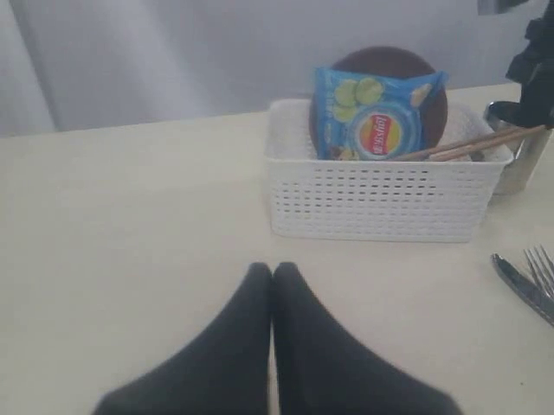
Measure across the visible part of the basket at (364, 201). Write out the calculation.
Actual size: about 19.6 cm
Edge pixels: (267, 166), (498, 180)
Size in the image = sqrt((498 - 267)^2 + (180 - 166)^2) = 231 px
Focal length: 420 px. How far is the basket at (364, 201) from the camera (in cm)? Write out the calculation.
Depth = focal length * actual size / size in the image = 420 * 19.6 / 231 = 35.6 cm
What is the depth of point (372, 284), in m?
0.37
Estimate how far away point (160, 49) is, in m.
0.64
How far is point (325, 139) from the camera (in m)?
0.43
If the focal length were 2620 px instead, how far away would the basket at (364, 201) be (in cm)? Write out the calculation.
Depth = focal length * actual size / size in the image = 2620 * 19.6 / 231 = 222.3 cm
